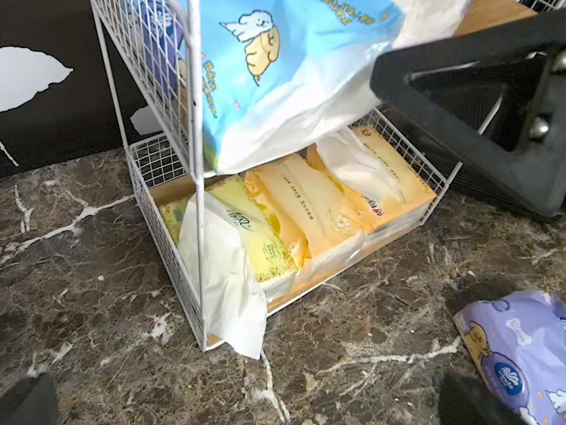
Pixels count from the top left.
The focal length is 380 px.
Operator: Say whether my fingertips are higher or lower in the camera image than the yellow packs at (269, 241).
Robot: Lower
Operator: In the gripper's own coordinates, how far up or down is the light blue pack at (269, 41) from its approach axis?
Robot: 61 mm up
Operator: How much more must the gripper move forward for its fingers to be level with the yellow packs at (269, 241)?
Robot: Roughly 234 mm
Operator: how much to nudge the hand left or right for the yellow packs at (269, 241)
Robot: 14 mm right
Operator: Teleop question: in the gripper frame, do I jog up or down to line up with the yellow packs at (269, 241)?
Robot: Down
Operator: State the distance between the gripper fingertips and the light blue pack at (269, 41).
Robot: Roughly 136 mm
